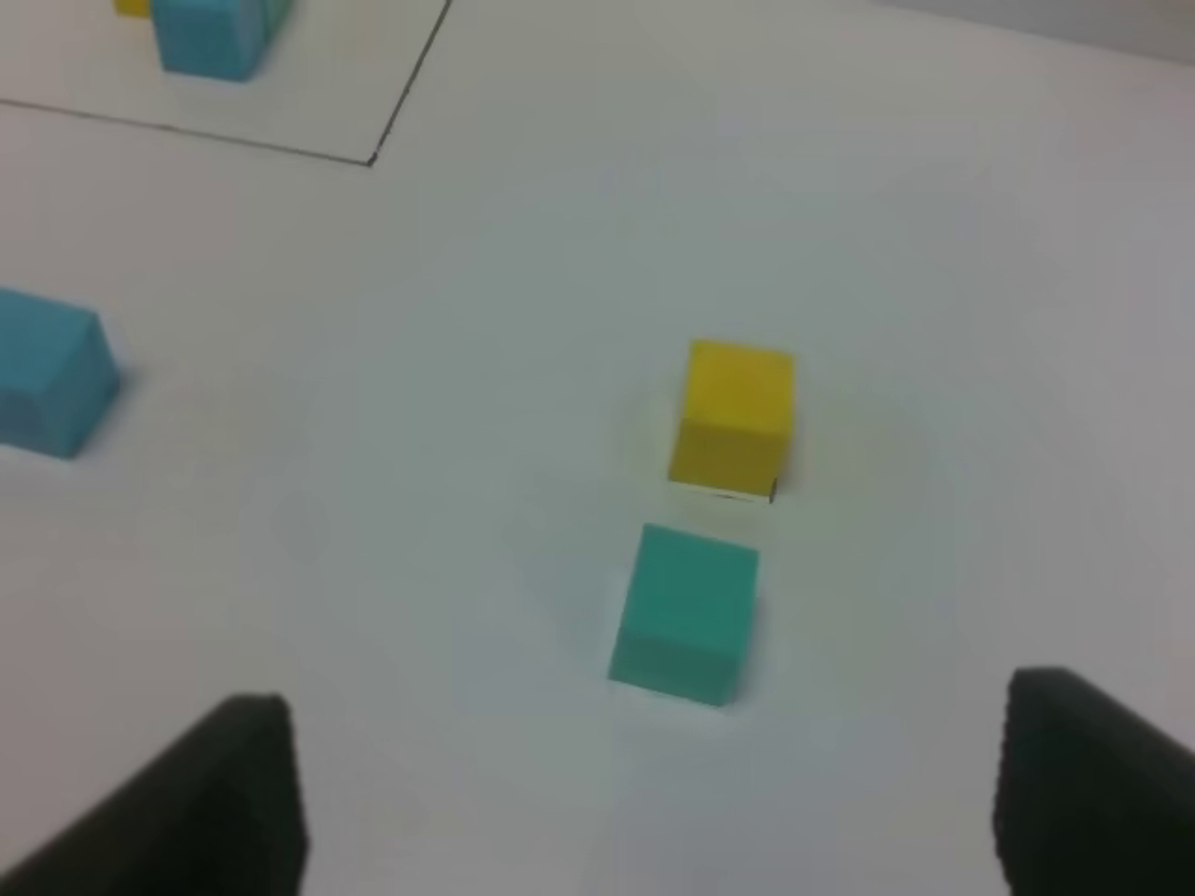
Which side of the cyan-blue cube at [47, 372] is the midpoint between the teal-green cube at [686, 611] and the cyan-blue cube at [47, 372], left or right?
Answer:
right
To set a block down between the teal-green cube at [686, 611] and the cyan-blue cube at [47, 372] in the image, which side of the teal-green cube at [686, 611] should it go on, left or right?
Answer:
left
